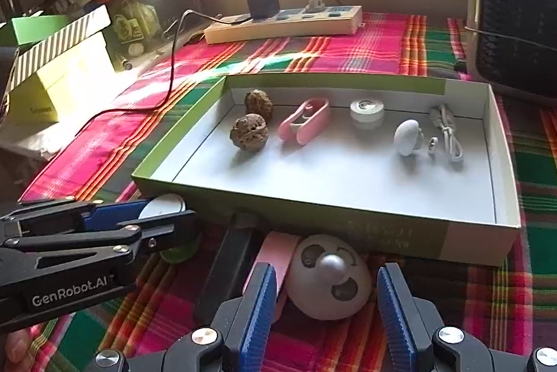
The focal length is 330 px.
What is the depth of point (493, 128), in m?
0.216
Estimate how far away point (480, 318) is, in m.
0.147
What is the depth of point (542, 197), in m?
0.194
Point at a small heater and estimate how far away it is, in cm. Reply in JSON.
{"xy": [529, 14], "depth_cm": 21.5}
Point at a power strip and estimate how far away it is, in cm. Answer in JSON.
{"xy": [336, 19], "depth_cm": 42.5}
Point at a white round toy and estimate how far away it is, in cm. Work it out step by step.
Pixel: (327, 280)
Edges: (289, 267), (369, 291)
Span in pixels = √((369 − 289)² + (291 − 267)²) = 84 px
Actual span ≈ 4.1 cm
Depth = focal length × actual span / span in pixels = 330 × 4.1 / 84 = 16.1 cm
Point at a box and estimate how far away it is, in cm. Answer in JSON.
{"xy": [345, 185], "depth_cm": 22.3}
